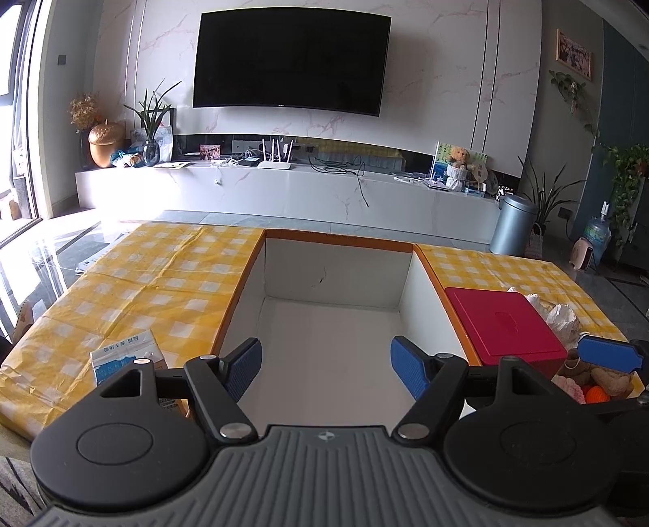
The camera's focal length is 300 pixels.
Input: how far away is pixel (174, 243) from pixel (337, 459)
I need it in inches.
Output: Approx. 23.9 inches.
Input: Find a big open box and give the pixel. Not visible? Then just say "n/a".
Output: (333, 280)
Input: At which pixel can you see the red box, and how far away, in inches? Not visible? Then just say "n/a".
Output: (503, 324), 10.0 inches
